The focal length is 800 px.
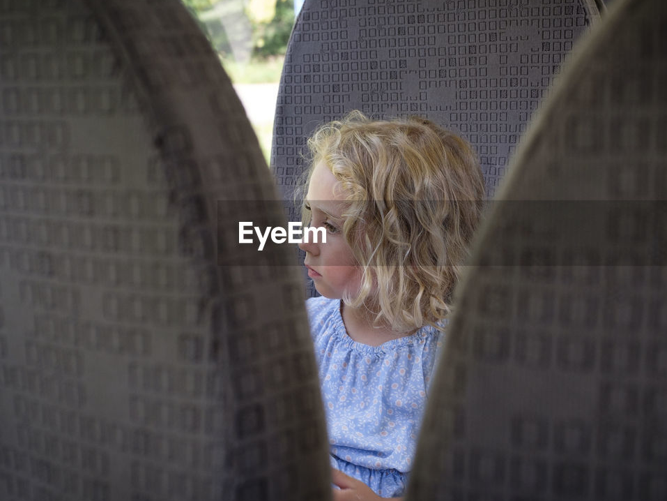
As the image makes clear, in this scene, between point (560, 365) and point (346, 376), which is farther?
point (346, 376)

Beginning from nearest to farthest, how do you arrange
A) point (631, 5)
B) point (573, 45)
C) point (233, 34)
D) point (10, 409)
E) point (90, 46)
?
point (631, 5), point (90, 46), point (10, 409), point (573, 45), point (233, 34)

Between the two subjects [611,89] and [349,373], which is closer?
[611,89]

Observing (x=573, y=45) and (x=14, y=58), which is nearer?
(x=14, y=58)

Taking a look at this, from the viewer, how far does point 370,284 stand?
1.13 metres

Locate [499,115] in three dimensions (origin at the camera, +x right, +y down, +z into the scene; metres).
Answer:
(0.22, -0.17, 1.03)

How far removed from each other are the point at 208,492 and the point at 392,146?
0.78 meters

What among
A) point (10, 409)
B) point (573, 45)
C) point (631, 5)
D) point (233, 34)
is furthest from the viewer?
point (233, 34)

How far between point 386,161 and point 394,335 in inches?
9.6

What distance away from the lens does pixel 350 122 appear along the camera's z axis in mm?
1121

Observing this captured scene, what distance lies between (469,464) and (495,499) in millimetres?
18

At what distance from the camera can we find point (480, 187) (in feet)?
3.64

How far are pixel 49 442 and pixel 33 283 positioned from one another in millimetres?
82

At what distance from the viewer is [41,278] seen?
391mm

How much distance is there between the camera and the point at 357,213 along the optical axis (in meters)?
1.14

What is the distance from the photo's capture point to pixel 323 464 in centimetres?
39

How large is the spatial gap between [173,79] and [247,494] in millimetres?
185

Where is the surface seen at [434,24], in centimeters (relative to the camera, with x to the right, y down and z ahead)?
(13, -29, 102)

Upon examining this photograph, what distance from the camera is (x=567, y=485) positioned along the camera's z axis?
32 centimetres

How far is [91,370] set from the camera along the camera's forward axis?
386mm

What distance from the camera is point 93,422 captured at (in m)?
0.39

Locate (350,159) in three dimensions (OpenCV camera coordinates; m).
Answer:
(0.02, -0.13, 1.12)

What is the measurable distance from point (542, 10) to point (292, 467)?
0.75 meters
